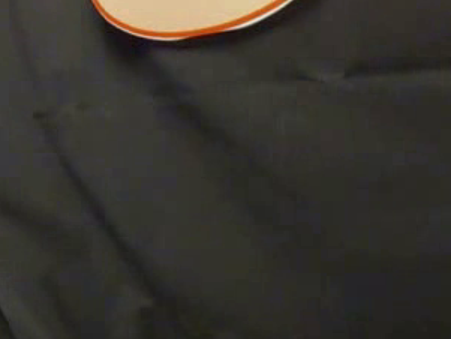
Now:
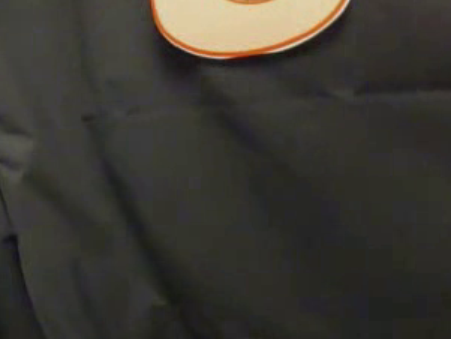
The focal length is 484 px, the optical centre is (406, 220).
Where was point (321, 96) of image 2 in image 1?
[300, 81]
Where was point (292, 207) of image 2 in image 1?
[278, 215]
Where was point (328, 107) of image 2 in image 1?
[311, 94]
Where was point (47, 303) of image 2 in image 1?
[28, 322]
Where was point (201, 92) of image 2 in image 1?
[156, 80]
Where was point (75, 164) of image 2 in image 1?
[31, 171]
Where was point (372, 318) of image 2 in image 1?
[380, 333]
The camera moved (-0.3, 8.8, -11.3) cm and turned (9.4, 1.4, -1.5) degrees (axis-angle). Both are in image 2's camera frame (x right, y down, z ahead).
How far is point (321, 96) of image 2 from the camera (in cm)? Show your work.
Match in image 1: (300, 81)
Lens distortion: too large to triangulate
Depth ≈ 53.8 cm
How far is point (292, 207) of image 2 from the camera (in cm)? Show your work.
Match in image 1: (278, 215)
Lens distortion: small
Corrected for the turn = (278, 215) rotated by (-9.4, -1.4, 1.5) degrees = (263, 292)
Parallax in y = 292 − 207 = 85 px
Pixels from centre = 292 − 220 = 72 px
Depth = (focal length × move down − pixels from centre × move ahead) ÷ parallax = (484 × 8.8 − 72 × (-11.3)) ÷ 85 = (4259.2 − (-813.6)) ÷ 85 = 5072.8 ÷ 85 = 59.7 cm
